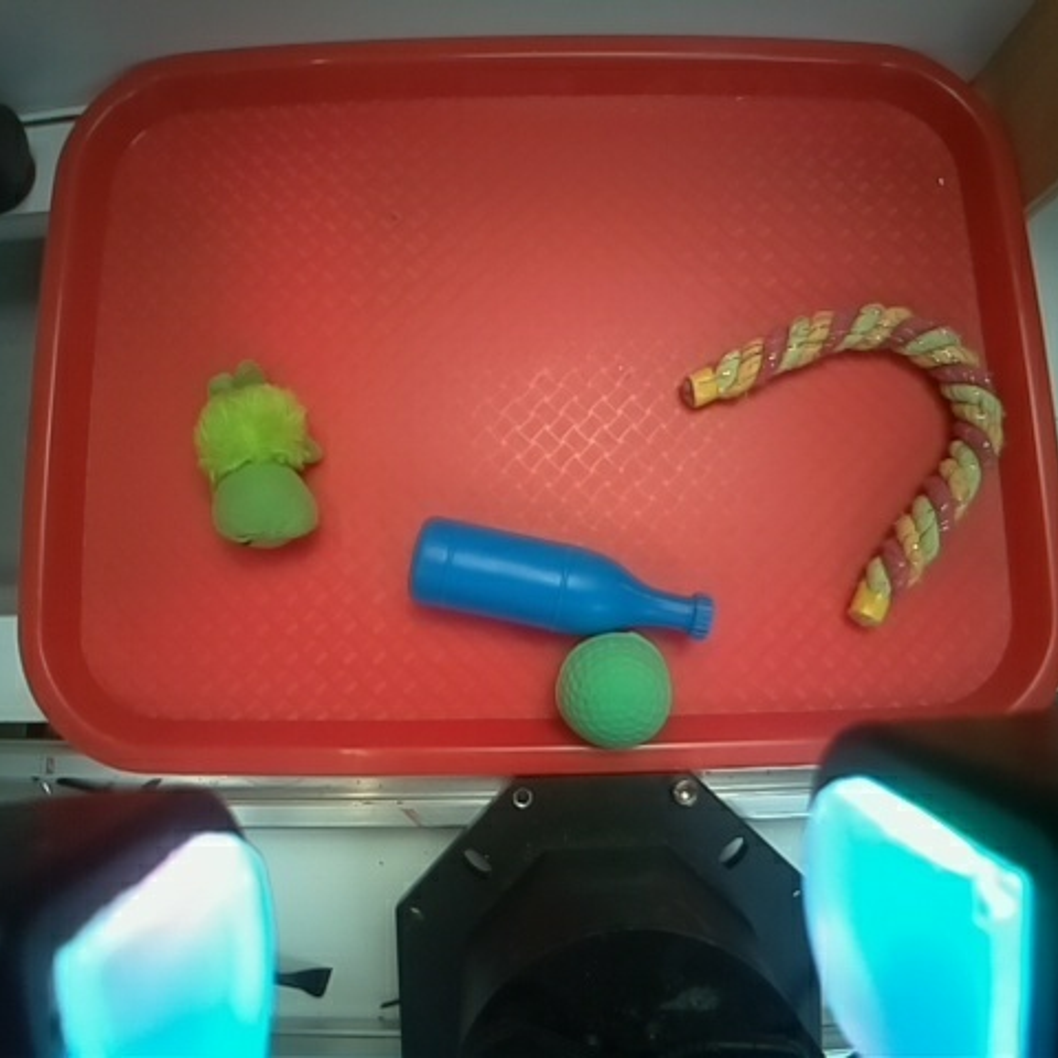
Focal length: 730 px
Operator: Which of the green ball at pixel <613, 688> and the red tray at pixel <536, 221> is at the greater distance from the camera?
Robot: red tray
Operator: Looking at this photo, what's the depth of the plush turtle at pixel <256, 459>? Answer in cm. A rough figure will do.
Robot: 25
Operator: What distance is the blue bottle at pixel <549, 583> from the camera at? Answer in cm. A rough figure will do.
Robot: 25
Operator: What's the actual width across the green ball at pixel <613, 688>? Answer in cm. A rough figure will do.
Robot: 4
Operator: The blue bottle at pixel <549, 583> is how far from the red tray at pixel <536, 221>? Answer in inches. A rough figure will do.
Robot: 6
